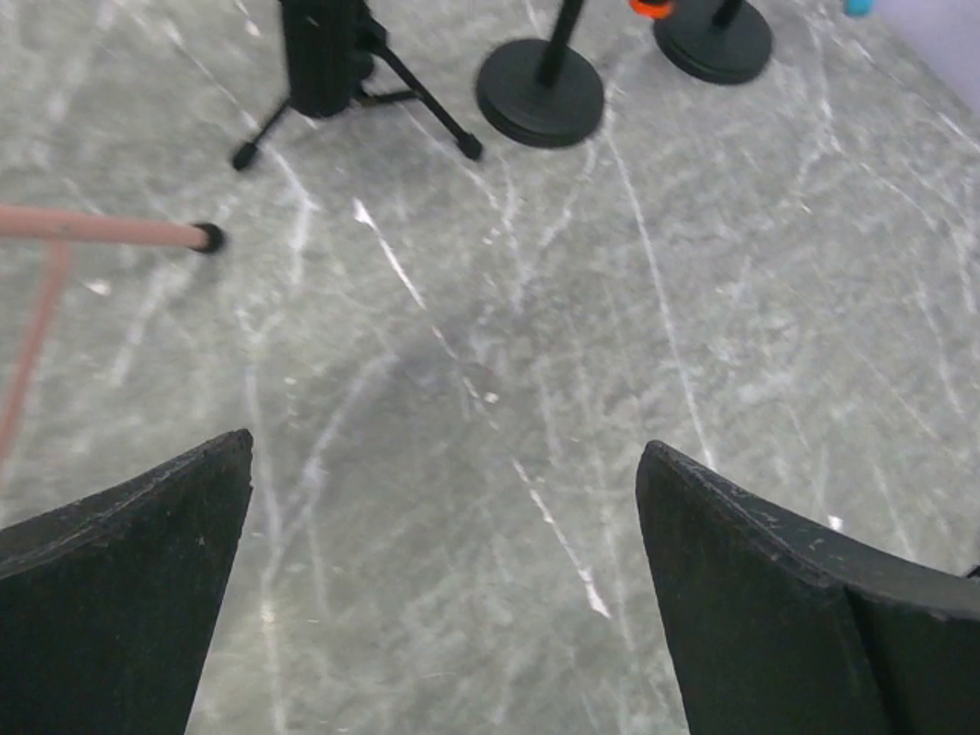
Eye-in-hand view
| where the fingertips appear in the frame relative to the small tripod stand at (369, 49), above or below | Below |
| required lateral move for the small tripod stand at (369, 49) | Left |
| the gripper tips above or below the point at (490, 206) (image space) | Below |
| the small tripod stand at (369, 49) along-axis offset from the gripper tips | 362 millimeters |
